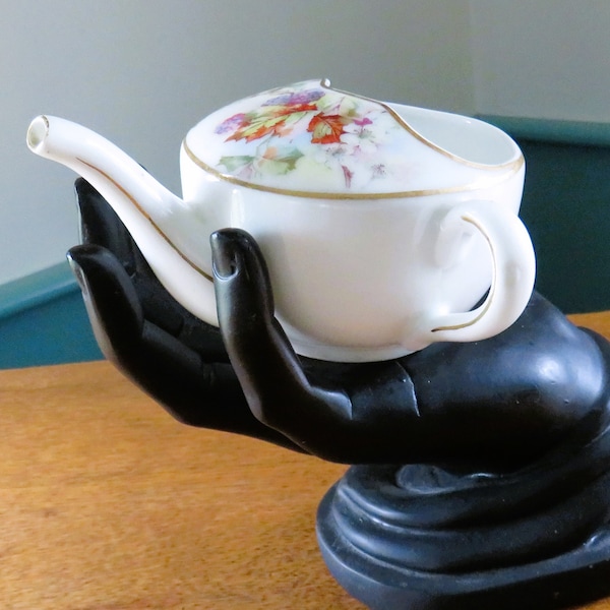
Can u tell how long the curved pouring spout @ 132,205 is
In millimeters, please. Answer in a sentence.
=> The true length of the curved pouring spout @ 132,205, not its pixel size, is 78 millimeters.
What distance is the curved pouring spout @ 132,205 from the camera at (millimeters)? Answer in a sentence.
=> The distance from the camera to the curved pouring spout @ 132,205 is 365 millimeters.
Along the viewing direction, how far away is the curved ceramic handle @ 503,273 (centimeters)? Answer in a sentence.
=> From the lens, the curved ceramic handle @ 503,273 is about 34.2 centimeters away.
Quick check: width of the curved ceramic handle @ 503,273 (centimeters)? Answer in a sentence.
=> The breadth of the curved ceramic handle @ 503,273 is about 2.9 centimeters.
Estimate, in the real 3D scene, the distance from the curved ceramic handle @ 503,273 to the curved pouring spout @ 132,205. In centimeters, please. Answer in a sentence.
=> The estimated distance from the curved pouring spout @ 132,205 to the curved ceramic handle @ 503,273 is 11.0 centimeters.
